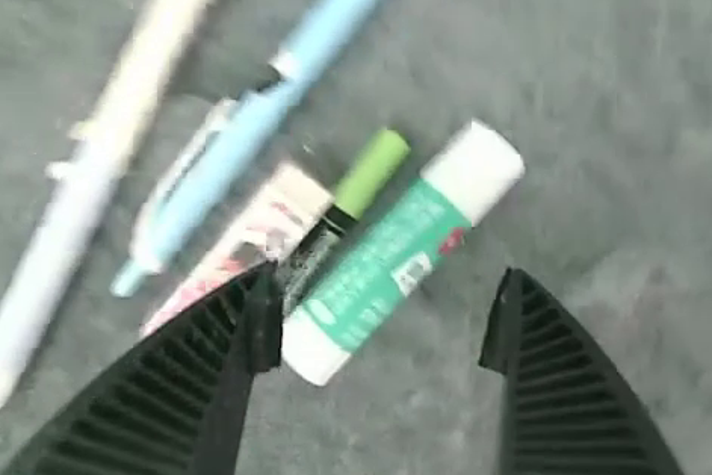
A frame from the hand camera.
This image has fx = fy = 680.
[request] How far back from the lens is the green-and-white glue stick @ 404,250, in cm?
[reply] 17.9 centimeters.
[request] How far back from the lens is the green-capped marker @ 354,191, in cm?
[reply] 18.7 centimeters.
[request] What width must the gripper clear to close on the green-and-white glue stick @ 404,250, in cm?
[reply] 1.9 centimeters.
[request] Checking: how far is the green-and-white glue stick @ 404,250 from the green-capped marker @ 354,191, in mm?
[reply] 21 millimeters.
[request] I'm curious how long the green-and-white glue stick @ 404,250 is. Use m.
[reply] 0.082 meters.
